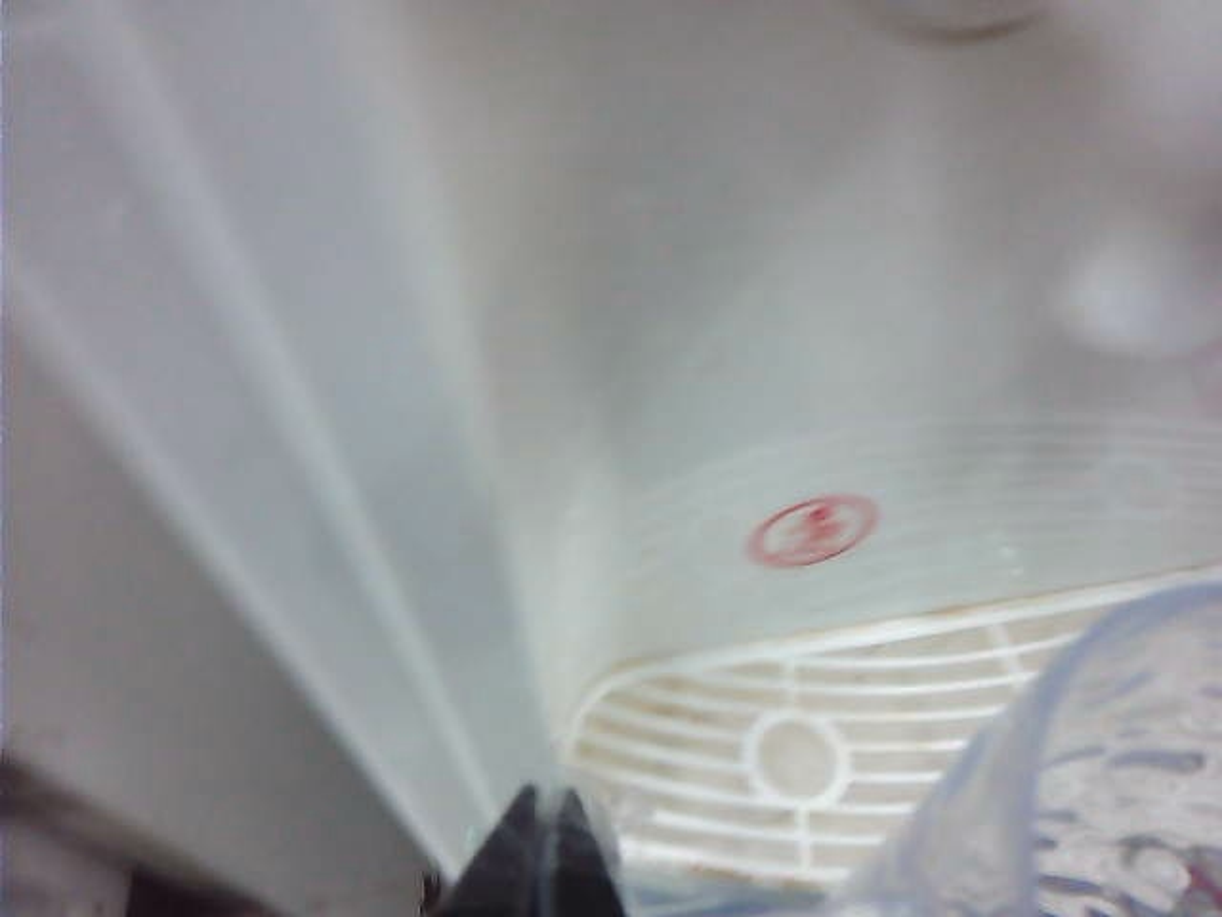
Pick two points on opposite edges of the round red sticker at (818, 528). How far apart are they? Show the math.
Actual size ≈ 2.7 cm
Edges: (749, 552), (876, 509)
Size in the image = sqrt((876 - 749)^2 + (552 - 509)^2) = 134 px
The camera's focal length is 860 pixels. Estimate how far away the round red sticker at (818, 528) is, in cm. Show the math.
Depth = focal length * actual size / size in the image = 860 * 2.7 / 134 = 17.3 cm
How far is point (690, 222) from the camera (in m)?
0.112
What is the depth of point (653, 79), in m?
0.096
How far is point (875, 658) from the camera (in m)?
0.225
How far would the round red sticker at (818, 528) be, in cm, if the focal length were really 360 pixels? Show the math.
Depth = focal length * actual size / size in the image = 360 * 2.7 / 134 = 7.3 cm
